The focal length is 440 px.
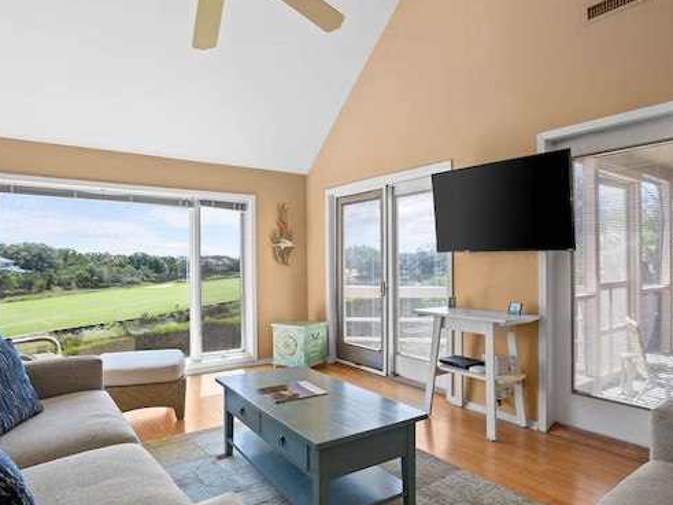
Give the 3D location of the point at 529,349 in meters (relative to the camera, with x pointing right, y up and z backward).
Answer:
(1.41, -0.70, -3.23)

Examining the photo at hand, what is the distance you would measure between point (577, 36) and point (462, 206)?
134cm

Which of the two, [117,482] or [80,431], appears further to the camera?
[80,431]

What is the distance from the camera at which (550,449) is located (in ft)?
9.33

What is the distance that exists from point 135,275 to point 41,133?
1.56 meters

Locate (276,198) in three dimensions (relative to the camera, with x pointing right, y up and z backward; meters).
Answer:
(-0.74, 0.67, -5.52)

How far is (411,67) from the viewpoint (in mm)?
4126

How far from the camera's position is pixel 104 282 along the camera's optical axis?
4.55 meters

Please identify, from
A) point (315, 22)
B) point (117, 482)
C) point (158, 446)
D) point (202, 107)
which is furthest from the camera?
point (202, 107)

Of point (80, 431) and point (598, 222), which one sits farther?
point (598, 222)

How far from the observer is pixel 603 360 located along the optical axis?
2962 mm

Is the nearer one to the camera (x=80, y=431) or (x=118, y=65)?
(x=80, y=431)

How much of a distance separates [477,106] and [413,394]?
2.54 metres

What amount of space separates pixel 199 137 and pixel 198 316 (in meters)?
1.95

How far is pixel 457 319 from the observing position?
333cm

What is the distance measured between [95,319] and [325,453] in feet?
11.6

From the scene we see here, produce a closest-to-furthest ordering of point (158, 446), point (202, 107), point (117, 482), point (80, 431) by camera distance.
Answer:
point (117, 482), point (80, 431), point (158, 446), point (202, 107)

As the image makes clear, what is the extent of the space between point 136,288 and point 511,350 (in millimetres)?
3708

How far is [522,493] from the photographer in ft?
7.64

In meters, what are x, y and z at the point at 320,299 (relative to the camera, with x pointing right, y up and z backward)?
(-0.20, -0.59, -5.54)

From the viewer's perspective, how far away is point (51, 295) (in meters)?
4.28

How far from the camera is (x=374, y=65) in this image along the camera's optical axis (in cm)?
455

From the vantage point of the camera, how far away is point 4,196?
403 cm
